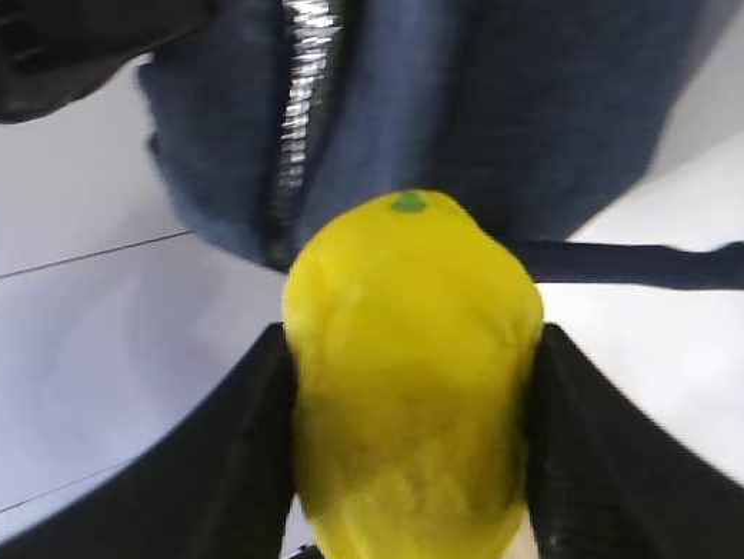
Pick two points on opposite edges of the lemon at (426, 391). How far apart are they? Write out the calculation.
Real size ≈ 3.4 cm
Edges: (297, 391), (524, 391)
Apparent size = 524 − 297 = 227 px
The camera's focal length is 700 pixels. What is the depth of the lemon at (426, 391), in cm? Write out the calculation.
Depth = focal length × real size ÷ apparent size = 700 × 3.4 ÷ 227 = 10.5 cm
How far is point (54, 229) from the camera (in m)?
0.751
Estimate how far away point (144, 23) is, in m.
0.204
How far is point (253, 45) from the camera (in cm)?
21.8
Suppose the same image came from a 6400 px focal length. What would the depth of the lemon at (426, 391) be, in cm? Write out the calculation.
Depth = focal length × real size ÷ apparent size = 6400 × 3.4 ÷ 227 = 95.9 cm
